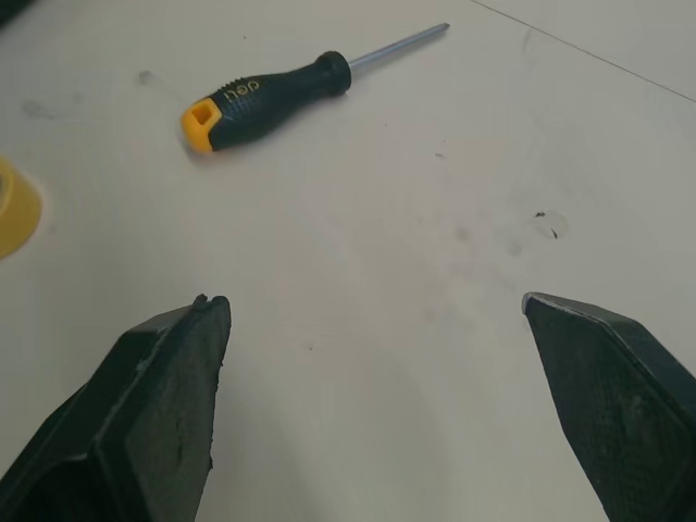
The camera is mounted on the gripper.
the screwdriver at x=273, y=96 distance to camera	19.7 centimeters.
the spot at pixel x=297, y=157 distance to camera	20.4 centimeters.
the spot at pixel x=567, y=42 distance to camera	24.8 centimeters.
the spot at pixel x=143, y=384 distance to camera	6.0 centimeters.
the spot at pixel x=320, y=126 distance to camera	21.1 centimeters.
